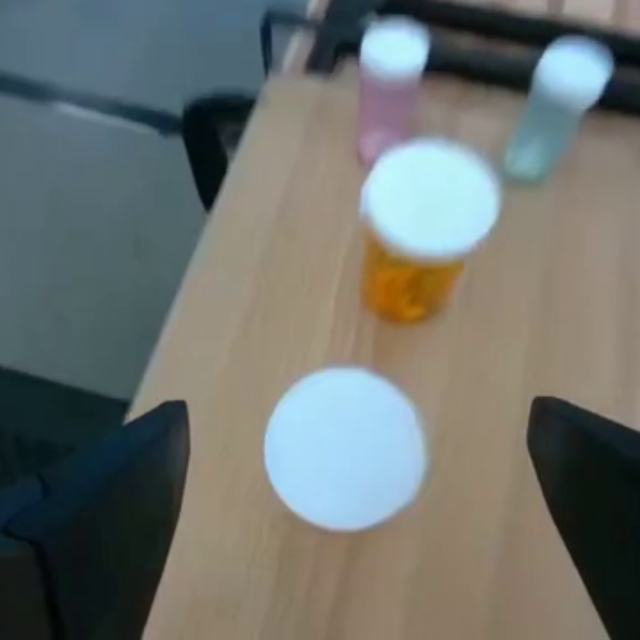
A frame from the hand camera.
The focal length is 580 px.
Question: Is the gripper lined up with the pink bottle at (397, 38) to within 4.3 centimetres?
A. Yes
B. No
Answer: B.

Question: Is the gripper lined up with the white round cap at (345, 445) to within 1 centimetre?
A. Yes
B. No
Answer: B.

Question: If the hand keeps moving straight where it points, how far until the fingertips are level with the white round cap at (345, 445)?
A. 3.8 centimetres
B. 1.0 centimetres
C. 1.9 centimetres
Answer: A.

Question: how far till the fingertips are even with the pink bottle
A. 8.0 centimetres
B. 15.2 centimetres
C. 4.2 centimetres
D. 29.0 centimetres
Answer: B.

